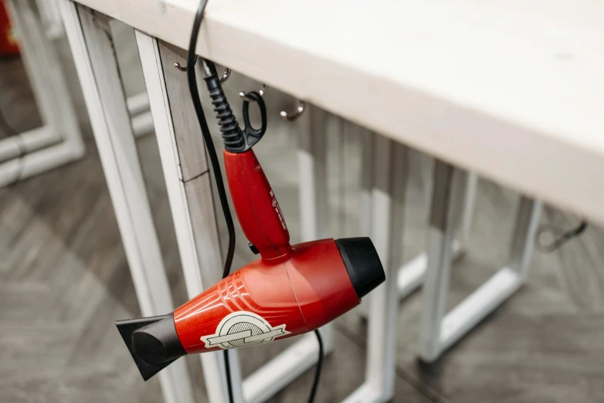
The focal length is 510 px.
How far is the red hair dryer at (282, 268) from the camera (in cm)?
50.3
